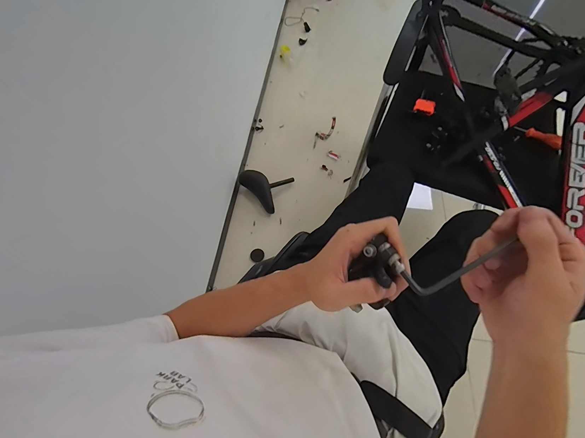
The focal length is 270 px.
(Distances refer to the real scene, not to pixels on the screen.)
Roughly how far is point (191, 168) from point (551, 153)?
3.249ft

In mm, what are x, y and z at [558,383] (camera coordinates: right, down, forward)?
(211, 131, 211)

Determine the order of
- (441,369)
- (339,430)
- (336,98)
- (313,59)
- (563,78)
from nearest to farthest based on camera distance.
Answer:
1. (339,430)
2. (441,369)
3. (563,78)
4. (336,98)
5. (313,59)

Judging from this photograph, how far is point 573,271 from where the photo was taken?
20.2 centimetres

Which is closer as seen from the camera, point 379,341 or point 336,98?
point 379,341

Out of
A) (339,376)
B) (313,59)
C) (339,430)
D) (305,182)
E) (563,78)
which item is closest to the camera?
(339,430)

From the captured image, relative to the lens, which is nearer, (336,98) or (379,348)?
(379,348)

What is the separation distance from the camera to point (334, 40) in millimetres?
2040

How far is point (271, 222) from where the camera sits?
1.147 m

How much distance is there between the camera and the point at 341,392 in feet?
0.986

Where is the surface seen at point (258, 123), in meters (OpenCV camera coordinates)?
(-0.177, -0.493, 1.378)

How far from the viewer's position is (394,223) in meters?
0.242

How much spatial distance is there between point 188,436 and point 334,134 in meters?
1.323

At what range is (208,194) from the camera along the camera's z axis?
930 mm

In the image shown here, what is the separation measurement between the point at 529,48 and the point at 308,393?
2.864ft

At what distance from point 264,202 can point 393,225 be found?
2.993 ft

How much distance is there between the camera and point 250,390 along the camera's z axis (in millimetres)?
261

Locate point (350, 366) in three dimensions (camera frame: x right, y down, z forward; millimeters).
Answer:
(73, 187, 336)

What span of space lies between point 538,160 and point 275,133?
3.408ft

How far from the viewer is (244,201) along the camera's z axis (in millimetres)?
1187

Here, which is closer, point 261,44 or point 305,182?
point 305,182

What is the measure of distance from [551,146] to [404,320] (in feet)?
2.099

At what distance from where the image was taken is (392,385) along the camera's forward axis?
1.162ft
